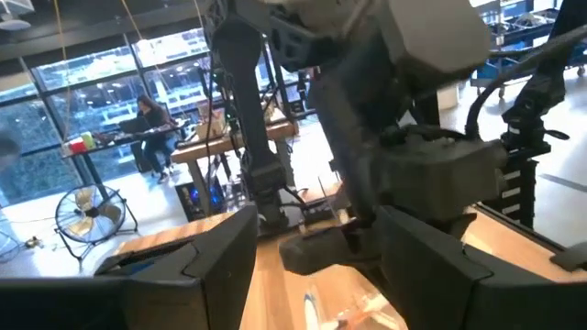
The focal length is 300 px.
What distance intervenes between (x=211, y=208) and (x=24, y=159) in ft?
11.939

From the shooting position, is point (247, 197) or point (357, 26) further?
point (247, 197)

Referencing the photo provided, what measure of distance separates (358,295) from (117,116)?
4357 mm

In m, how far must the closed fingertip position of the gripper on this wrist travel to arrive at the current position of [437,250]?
0.046

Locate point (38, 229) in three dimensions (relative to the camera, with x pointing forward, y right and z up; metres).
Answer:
(3.547, -3.109, -0.748)

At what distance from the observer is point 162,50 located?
3760mm

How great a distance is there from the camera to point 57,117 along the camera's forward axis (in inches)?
151.40

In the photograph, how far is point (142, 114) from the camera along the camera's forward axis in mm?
3636

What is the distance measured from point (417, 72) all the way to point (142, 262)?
25.28 inches

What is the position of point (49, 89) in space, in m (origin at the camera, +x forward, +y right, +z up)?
(3.753, -3.149, 1.003)

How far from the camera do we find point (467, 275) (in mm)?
60

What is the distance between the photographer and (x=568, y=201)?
178.1 centimetres

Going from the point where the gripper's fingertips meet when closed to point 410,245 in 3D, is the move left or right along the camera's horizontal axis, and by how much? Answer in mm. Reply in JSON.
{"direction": "right", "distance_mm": 22}

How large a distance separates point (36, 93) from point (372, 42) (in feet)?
16.327

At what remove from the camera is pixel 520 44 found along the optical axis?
11.968 ft

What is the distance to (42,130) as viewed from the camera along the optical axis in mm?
3863

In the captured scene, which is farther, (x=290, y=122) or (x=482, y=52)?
(x=290, y=122)

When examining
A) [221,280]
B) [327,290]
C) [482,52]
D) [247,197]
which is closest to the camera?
[221,280]

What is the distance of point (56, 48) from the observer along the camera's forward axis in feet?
11.906

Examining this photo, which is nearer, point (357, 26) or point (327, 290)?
point (357, 26)

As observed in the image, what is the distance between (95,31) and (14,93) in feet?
4.320

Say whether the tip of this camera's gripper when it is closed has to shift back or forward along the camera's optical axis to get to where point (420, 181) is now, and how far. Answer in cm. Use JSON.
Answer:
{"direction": "forward", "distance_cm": 6.2}

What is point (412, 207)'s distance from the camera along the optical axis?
181 mm

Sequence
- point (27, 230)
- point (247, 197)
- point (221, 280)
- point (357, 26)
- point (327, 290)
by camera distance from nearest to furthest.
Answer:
point (221, 280) → point (357, 26) → point (327, 290) → point (247, 197) → point (27, 230)

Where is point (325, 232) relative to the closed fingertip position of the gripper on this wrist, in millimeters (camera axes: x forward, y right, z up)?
(85, 9, -23)

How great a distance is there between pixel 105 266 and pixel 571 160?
9.662 feet

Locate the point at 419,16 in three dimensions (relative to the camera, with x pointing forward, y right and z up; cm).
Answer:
(15.3, 6.4, 7.8)
